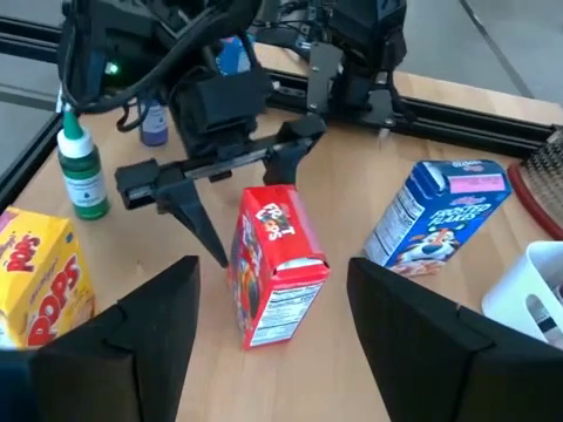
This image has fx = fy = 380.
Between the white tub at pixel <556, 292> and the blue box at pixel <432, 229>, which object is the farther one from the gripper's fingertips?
white tub
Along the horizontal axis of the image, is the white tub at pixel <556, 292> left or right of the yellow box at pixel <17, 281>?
right
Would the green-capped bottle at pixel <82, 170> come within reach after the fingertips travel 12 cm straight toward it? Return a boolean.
false
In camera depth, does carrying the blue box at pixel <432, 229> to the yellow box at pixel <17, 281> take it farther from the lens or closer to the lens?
closer
